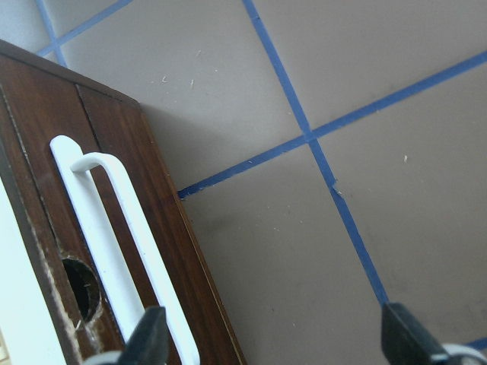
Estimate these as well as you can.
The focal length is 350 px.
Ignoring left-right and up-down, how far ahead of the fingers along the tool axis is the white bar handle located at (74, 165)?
8.2 cm
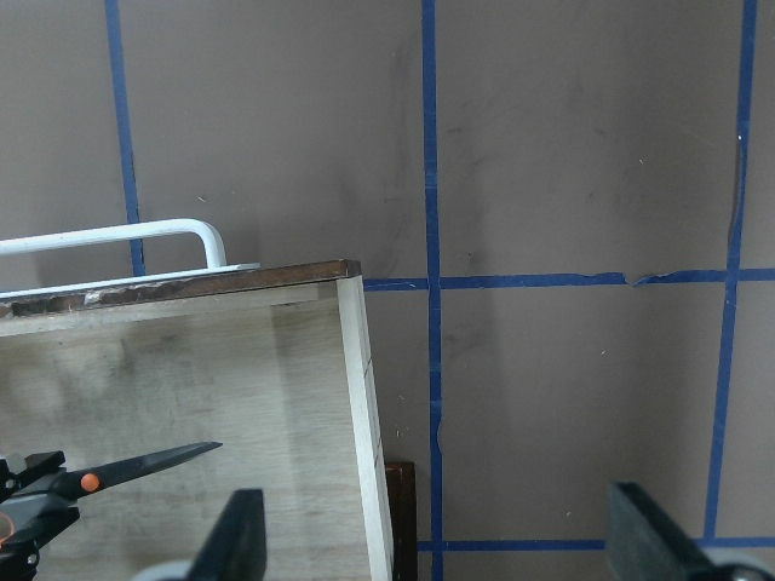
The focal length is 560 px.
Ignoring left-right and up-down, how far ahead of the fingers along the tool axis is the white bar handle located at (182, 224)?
16.5 cm
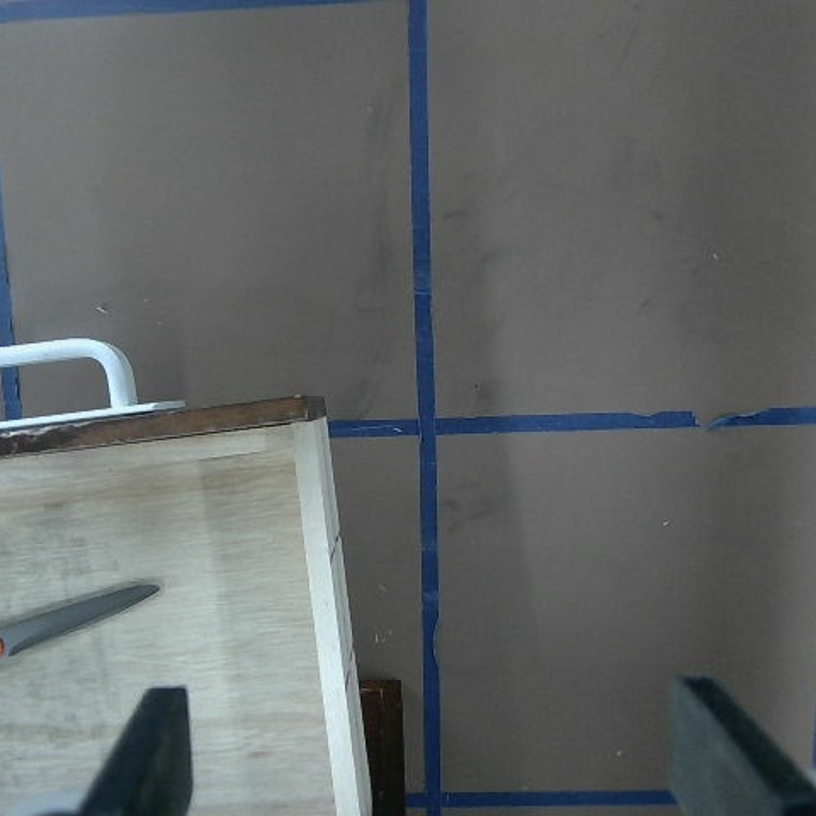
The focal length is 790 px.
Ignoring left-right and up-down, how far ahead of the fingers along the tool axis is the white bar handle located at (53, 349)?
16.5 cm
